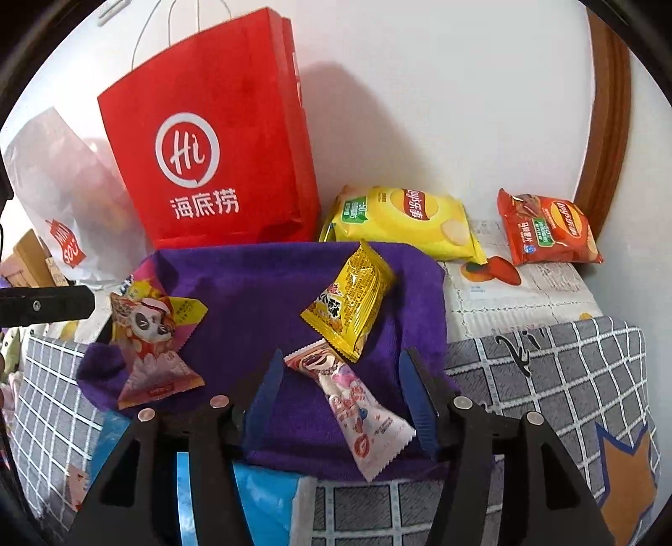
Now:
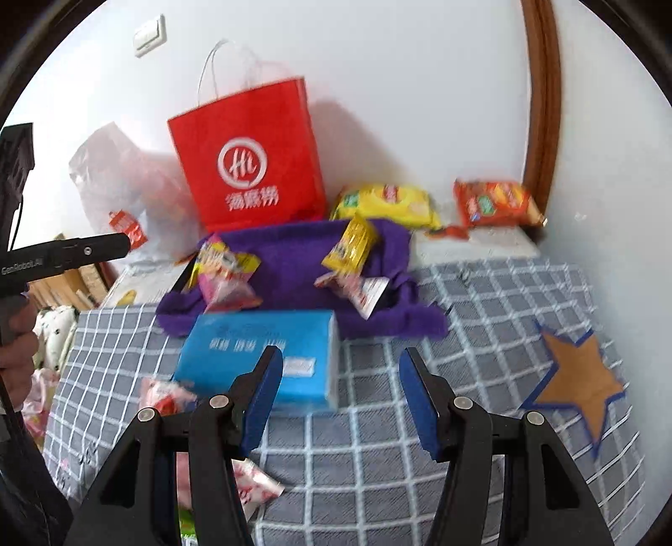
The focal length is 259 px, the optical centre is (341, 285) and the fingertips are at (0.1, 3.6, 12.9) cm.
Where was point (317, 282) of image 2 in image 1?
[290, 357]
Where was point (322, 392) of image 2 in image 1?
out of view
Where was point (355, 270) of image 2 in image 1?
[356, 344]
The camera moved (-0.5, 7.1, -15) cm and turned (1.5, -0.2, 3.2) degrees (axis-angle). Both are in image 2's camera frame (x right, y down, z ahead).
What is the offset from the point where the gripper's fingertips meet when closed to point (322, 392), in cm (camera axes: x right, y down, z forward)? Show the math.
In image 1: out of view, so can't triangulate
Estimated depth ~ 18.7 cm
Right of the camera ~ -1.4 cm
Down from the camera ~ 8.3 cm
From the fingertips = (right, down, depth) - fingertips = (-1.4, 8.3, 18.7) - (0.1, 3.6, 12.9) = (-1.5, 4.7, 5.8) cm
Between the fingers? no
